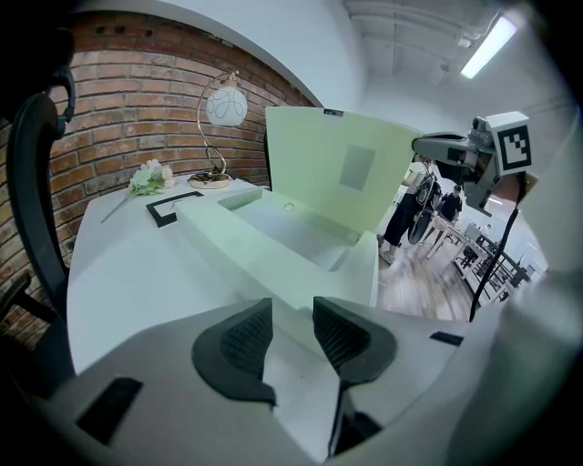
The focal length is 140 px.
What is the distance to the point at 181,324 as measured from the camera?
0.060 metres

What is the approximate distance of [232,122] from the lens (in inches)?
13.36

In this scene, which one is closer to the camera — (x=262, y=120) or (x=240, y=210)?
(x=240, y=210)

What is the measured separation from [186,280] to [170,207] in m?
0.224

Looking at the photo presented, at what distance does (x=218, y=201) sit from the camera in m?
0.233

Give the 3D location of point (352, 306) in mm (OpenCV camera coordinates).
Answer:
(44, 52, 88)

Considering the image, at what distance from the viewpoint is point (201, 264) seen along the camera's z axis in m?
0.181

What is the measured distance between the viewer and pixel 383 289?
1.246 meters

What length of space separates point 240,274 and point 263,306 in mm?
51

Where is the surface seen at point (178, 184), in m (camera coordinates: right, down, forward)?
(-0.412, -0.181, 0.404)

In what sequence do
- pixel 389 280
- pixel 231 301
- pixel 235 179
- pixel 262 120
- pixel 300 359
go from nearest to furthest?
pixel 300 359, pixel 231 301, pixel 235 179, pixel 262 120, pixel 389 280

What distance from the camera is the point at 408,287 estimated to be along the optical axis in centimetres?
132.1

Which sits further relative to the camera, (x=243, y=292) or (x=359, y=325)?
(x=243, y=292)

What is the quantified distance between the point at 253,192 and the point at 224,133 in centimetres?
56.4

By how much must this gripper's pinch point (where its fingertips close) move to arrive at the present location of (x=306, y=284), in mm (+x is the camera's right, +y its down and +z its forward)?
(7, -5, 17)

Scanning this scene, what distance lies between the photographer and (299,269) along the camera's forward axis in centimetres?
13.9

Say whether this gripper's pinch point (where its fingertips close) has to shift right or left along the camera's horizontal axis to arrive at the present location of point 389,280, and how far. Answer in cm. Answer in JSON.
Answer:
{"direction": "right", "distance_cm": 114.2}

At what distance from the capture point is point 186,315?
0.119 metres

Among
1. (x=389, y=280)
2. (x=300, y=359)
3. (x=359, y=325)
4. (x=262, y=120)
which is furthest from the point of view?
(x=389, y=280)

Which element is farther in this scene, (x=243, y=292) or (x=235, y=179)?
(x=235, y=179)

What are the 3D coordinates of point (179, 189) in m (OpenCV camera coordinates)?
(-0.363, -0.144, 0.368)

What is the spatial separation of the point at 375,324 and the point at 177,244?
0.915 ft

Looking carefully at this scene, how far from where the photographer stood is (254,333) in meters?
0.084

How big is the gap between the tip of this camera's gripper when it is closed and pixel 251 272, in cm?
5.1

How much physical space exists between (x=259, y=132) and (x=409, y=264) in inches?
99.78

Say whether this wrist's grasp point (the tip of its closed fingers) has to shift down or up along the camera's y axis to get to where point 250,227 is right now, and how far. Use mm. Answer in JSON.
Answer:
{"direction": "up", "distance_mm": 61}

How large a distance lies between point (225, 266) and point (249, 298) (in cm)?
4.6
